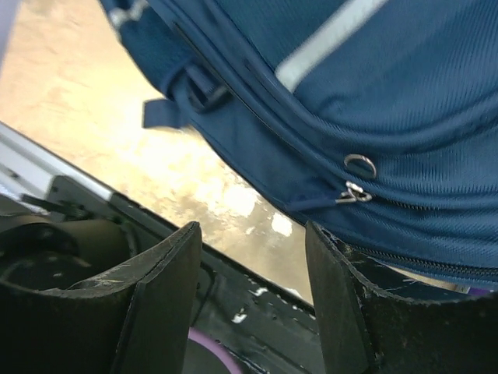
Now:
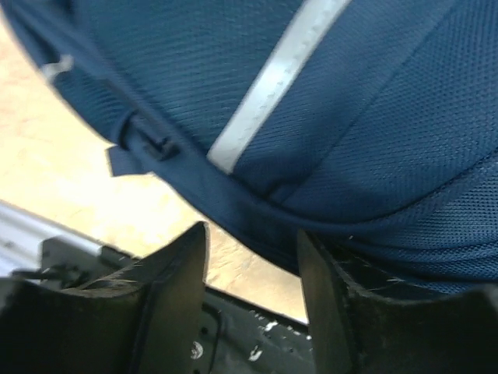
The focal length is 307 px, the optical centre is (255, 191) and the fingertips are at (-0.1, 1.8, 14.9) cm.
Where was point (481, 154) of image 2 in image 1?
out of view
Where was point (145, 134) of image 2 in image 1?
[194, 84]
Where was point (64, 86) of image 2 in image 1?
[128, 34]
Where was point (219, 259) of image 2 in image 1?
[224, 222]
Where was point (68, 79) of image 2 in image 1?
[134, 27]
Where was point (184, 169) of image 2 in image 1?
[220, 123]
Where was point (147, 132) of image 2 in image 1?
[197, 82]
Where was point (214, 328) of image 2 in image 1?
[206, 285]
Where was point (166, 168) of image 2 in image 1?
[204, 120]
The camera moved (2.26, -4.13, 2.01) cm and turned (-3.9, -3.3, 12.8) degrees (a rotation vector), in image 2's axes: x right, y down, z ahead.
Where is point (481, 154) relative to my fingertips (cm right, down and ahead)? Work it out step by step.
Same point in image 1: out of view, so can't triangulate
Depth ≈ 7.4 cm
Right of the camera = (x - centre x) × depth / focal length = (481 - 255) × 7.4 / 307 = 5.4 cm
Down from the camera = (y - centre y) × depth / focal length = (154 - 191) × 7.4 / 307 = -0.9 cm
Offset = (right, down, depth) - fingertips = (5.4, -0.9, 7.4) - (-0.1, 1.8, 14.9) = (5.5, -2.7, -7.5) cm
Between the fingers? no
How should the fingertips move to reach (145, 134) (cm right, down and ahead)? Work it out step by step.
Same point in image 1: (194, 84)
Lens distortion: small
With the camera's turn undone = (194, 84) rotated by (3.9, 3.3, -12.8) degrees = (186, 76)
Shift in y = 76 - 134 = -58 px
Pixels from centre = 76 - 191 = -115 px
Depth = (focal length × move down - pixels from centre × move ahead) / shift = (307 × (-4.13) - (-115) × 2.01) / (-58) = (-1267.91 - (-231.15)) / (-58) = -1036.76 / (-58) = 17.9 cm
Right of the camera = (x - centre x) × depth / focal length = (145 - 255) × 17.9 / 307 = -6.4 cm
Down from the camera = (y - centre y) × depth / focal length = (134 - 191) × 17.9 / 307 = -3.3 cm
Offset = (right, down, depth) - fingertips = (-6.4, -3.3, 17.9) - (-0.1, 1.8, 14.9) = (-6.3, -5.1, 3.0) cm
Between the fingers? no
